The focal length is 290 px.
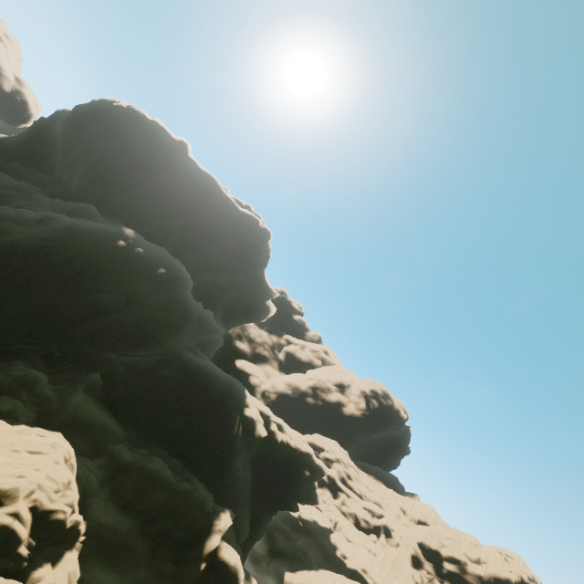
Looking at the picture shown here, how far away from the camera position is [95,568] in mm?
15172

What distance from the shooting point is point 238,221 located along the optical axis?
51.7 metres

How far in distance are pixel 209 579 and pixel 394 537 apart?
4011 cm

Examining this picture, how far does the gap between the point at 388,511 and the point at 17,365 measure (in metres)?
67.2

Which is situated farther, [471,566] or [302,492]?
[471,566]

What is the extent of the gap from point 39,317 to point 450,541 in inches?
2636

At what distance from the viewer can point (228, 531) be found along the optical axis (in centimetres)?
2539

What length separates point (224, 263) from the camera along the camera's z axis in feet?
171

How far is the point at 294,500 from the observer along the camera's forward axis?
36.8 metres

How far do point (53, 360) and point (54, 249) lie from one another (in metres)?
10.7

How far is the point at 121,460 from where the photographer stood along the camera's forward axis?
21422 millimetres

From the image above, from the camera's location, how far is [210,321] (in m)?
37.5

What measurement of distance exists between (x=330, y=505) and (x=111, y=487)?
47359mm

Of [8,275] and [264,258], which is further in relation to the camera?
[264,258]

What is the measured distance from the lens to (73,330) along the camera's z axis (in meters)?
25.3

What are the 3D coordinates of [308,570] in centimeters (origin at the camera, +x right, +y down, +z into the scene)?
(239, 3953, 4141)

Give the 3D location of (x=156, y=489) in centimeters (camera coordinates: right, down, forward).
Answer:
(-1012, 1475, 2180)

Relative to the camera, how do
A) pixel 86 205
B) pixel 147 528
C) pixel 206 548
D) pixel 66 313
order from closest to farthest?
pixel 147 528, pixel 206 548, pixel 66 313, pixel 86 205

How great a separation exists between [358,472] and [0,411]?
67054 mm

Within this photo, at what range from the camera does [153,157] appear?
45781mm

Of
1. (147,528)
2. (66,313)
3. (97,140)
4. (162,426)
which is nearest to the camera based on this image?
(147,528)

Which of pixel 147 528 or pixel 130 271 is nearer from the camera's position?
pixel 147 528

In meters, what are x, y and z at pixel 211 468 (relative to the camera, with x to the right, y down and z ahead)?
(-7.89, 17.25, 28.53)
